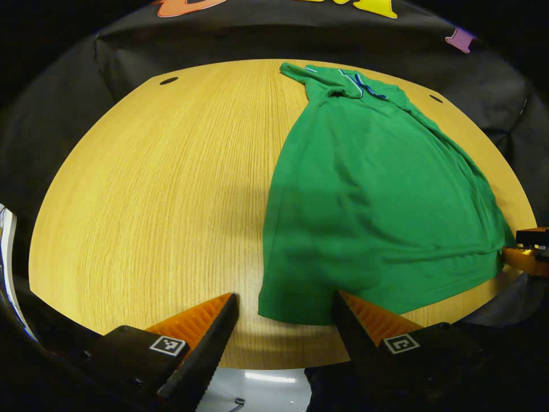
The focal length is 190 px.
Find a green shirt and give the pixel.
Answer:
(373, 200)

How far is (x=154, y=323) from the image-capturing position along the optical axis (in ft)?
0.353

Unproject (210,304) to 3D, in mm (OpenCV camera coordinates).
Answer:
(-45, 76, 104)

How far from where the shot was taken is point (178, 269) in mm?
135

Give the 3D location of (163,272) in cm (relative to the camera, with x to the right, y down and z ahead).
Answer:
(-10.0, 6.6, 13.2)

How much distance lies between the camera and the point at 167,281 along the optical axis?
129 millimetres

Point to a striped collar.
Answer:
(358,84)

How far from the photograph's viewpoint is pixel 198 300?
124 millimetres

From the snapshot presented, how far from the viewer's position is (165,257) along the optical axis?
138mm

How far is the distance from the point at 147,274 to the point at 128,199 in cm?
10.0

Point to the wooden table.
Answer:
(150, 200)

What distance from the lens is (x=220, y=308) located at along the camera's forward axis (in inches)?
4.00

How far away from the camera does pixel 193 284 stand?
130 millimetres

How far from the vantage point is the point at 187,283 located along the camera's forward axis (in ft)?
0.427
